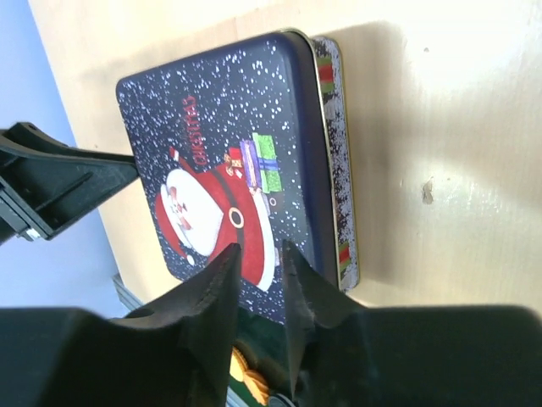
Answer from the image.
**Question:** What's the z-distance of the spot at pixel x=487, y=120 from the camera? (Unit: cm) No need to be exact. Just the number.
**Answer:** 15

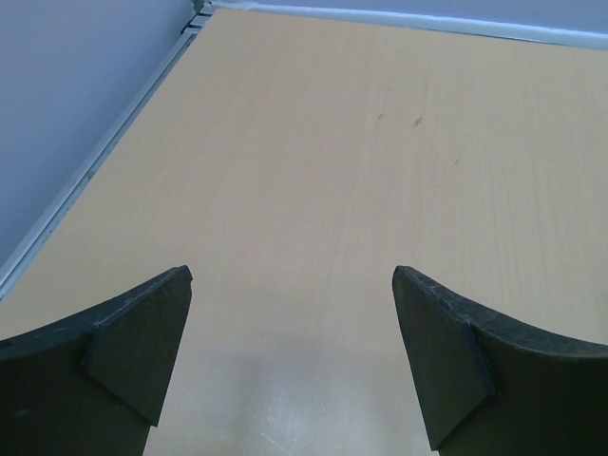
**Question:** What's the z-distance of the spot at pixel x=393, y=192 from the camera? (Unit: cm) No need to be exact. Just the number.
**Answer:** 29

